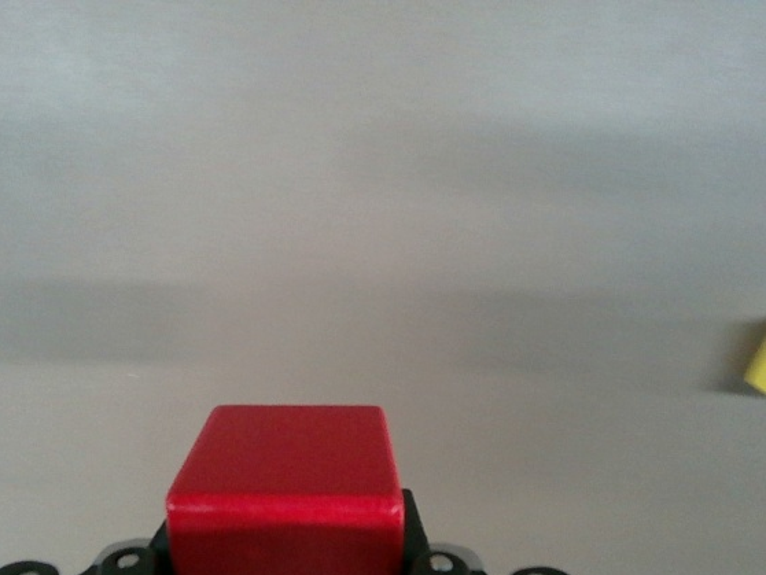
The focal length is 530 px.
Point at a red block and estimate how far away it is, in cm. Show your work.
Position in the image: (286, 497)
Endpoints: (169, 532), (402, 532)
Size in the image = 402 − 169 = 233 px
True size ≈ 5.0 cm
Distance = focal length × true size / size in the image = 530 × 5.0 / 233 = 11.4 cm
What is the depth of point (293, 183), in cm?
30.9
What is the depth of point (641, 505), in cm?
40.0
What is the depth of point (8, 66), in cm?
28.6
